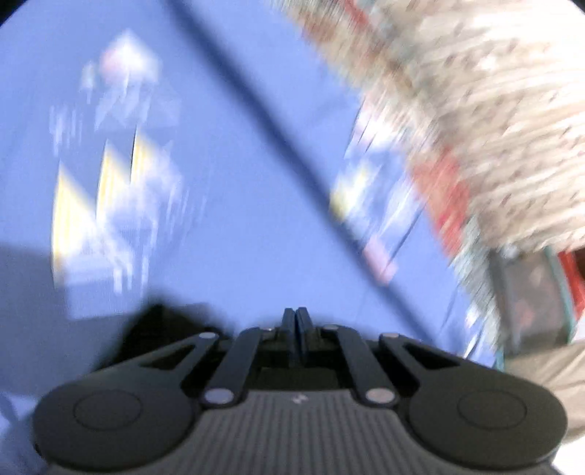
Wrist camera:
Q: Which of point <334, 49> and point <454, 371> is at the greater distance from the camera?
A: point <334, 49>
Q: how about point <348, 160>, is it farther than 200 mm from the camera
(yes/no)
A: yes
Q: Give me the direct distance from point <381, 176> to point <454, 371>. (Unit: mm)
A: 384 mm
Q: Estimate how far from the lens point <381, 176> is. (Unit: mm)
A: 405 mm
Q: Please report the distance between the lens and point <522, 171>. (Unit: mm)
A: 849 mm
